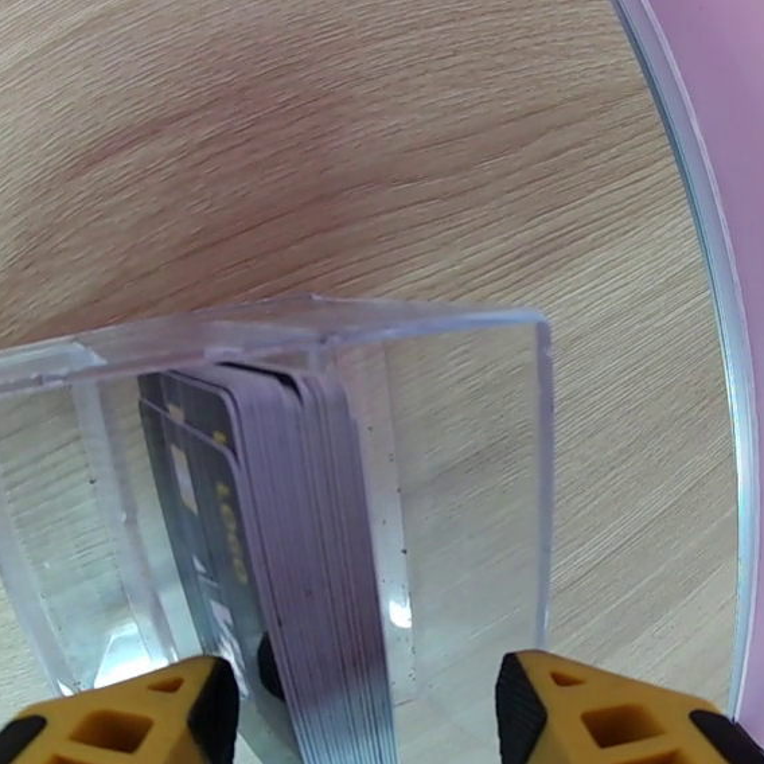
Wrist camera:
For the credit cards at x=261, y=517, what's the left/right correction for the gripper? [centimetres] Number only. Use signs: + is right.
-1.5

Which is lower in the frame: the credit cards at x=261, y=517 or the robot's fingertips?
the robot's fingertips

